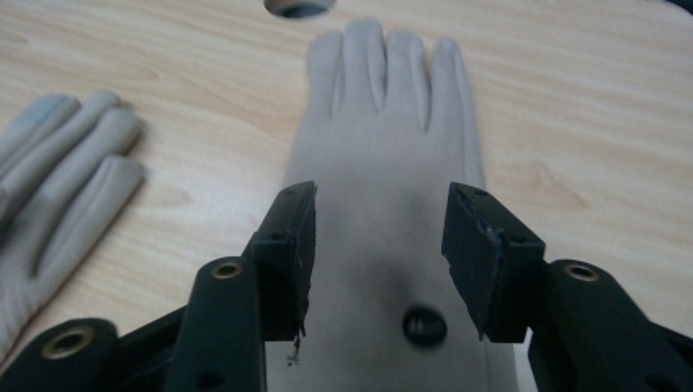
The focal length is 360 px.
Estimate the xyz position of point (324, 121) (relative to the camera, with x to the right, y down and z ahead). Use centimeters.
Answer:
(-0.9, -3.4, 15.8)

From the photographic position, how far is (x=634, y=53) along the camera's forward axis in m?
0.210

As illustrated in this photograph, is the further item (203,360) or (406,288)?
(406,288)

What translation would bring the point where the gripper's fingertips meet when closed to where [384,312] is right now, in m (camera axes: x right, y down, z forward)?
(0.004, 0.031, 0.008)

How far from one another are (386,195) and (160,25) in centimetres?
19.8

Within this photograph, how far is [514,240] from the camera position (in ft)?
0.239

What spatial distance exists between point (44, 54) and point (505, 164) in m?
0.272

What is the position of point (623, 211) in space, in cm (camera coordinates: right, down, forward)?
(12.0, 0.6, 15.2)

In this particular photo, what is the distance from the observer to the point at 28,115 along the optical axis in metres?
0.165

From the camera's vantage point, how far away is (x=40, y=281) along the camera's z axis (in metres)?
0.129

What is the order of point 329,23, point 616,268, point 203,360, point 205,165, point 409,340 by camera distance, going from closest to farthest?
1. point 203,360
2. point 409,340
3. point 616,268
4. point 205,165
5. point 329,23

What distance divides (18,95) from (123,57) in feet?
0.188

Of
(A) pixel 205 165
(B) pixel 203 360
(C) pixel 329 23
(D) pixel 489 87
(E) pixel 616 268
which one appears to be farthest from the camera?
(C) pixel 329 23

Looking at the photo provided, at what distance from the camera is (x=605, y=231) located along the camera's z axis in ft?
0.483

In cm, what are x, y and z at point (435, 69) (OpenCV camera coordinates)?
(4.6, -6.4, 17.8)

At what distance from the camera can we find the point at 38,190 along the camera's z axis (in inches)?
5.56

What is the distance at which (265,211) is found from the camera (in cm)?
15.4

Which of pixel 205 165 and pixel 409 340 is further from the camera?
pixel 205 165

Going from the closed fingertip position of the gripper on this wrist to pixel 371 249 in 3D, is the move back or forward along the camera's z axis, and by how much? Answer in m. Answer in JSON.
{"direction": "forward", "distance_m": 0.018}

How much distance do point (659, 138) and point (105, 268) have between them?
260 mm

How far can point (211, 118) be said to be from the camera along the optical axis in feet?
0.607

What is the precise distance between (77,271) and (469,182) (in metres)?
0.163

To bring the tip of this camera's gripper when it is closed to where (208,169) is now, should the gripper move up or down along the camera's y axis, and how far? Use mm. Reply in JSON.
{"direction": "up", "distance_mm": 21}

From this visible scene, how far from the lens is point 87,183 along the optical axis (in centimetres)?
14.9

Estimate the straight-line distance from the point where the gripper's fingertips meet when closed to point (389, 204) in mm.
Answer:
27

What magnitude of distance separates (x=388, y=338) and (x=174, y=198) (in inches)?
4.35
